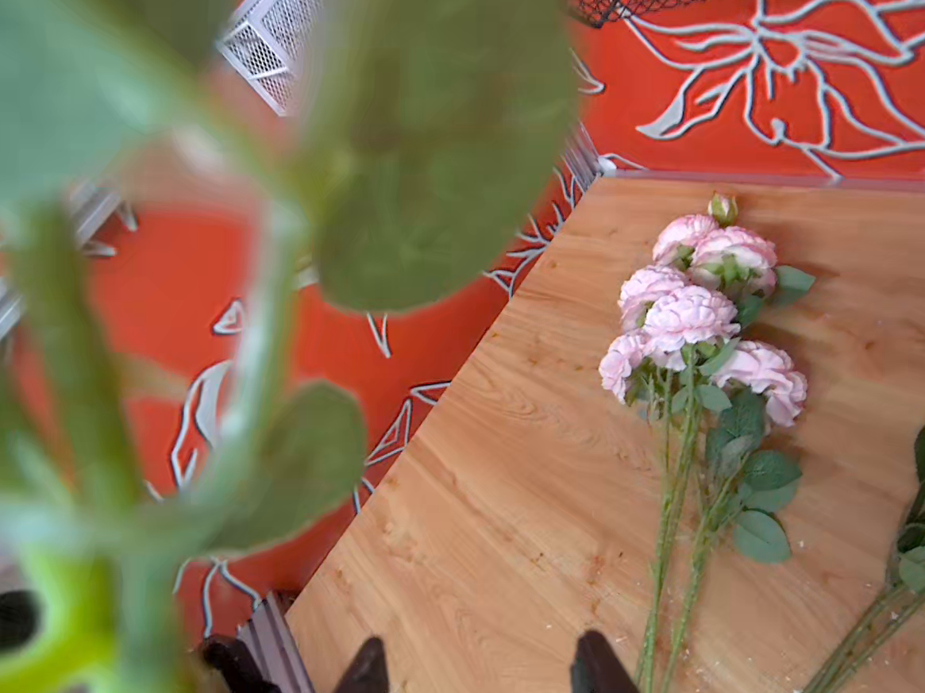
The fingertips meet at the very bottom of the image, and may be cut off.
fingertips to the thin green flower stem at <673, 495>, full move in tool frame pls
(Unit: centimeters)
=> Right by 17 cm; down by 22 cm; forward by 30 cm.
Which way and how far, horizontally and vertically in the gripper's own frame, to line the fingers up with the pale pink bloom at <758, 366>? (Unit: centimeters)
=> Right by 22 cm; down by 11 cm.
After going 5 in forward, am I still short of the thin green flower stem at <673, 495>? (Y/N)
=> Y.
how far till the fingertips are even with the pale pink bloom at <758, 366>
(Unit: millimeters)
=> 313 mm.
